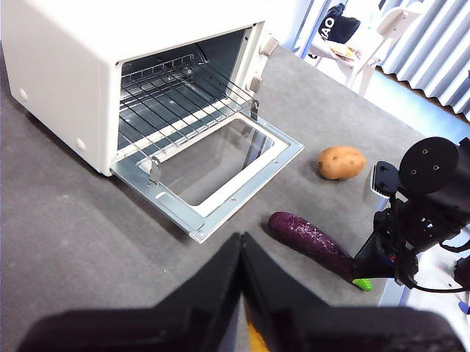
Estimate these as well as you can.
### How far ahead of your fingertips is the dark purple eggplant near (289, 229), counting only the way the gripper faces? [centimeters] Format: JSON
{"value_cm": 32}

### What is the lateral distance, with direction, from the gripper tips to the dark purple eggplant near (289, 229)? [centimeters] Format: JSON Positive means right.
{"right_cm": 7}

